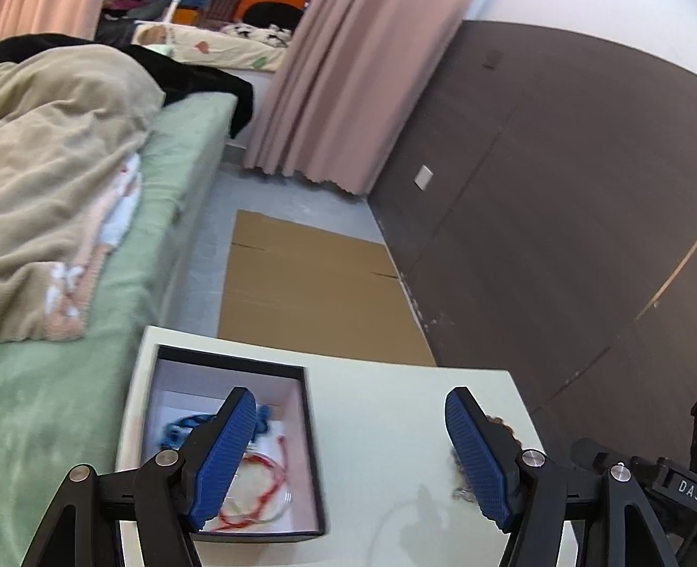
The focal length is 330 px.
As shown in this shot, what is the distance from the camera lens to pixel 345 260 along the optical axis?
1299 mm

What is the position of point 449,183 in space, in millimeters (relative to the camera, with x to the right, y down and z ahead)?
(385, -386, 1179)

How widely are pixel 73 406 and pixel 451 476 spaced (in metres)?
0.332

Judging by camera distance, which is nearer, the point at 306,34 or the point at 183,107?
the point at 183,107

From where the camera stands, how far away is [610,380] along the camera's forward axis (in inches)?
20.02

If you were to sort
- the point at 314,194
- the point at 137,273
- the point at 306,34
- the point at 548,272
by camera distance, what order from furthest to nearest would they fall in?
the point at 314,194, the point at 306,34, the point at 548,272, the point at 137,273

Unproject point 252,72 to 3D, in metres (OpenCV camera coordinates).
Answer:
(-0.445, -0.998, 1.268)

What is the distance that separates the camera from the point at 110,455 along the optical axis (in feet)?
0.560

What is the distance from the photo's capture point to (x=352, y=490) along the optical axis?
22.0cm

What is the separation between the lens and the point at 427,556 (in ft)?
0.629

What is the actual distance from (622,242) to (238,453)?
802 millimetres

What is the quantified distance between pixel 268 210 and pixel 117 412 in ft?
4.056

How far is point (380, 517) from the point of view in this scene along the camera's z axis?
0.209 meters

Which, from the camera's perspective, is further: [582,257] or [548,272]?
[548,272]

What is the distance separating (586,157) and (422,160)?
81.1 centimetres

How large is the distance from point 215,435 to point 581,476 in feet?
0.340

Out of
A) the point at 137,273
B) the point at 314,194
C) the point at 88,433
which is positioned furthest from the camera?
the point at 314,194

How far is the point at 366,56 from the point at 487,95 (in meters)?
0.566

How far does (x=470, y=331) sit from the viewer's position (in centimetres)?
94.7

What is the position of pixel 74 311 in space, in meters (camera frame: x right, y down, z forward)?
(-0.234, 0.019, 0.208)

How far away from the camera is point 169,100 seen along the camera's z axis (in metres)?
0.709

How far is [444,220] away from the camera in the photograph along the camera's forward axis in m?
1.170

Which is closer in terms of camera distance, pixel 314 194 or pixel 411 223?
pixel 411 223
